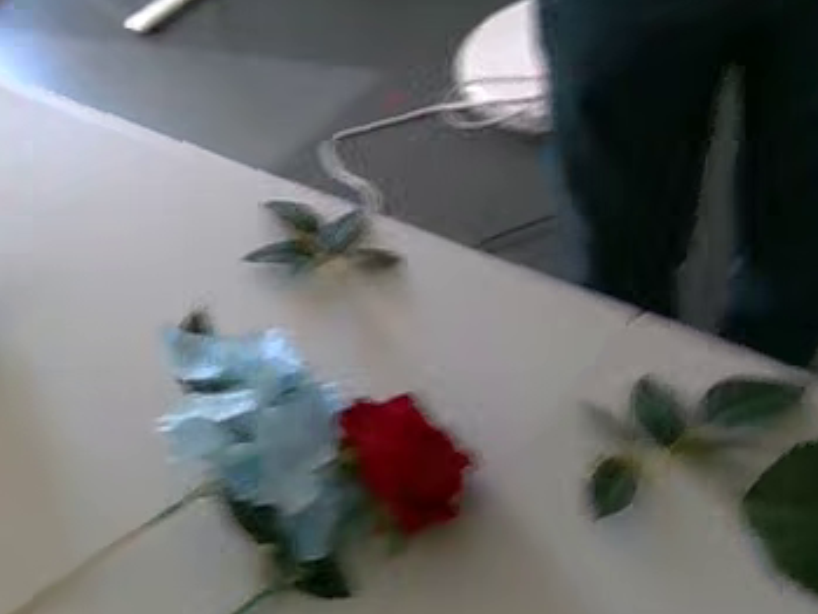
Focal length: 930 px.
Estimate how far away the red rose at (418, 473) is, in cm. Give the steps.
Physical size ≈ 9.0 cm
Opposite edges: (357, 400), (453, 515)
Size in pixels = sqrt((453 - 357)^2 + (515 - 400)^2) = 150 px
Depth = focal length * physical size / size in pixels = 930 * 9.0 / 150 = 55.8 cm
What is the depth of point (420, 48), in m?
2.330
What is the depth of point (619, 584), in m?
0.508
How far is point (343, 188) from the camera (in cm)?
204.7
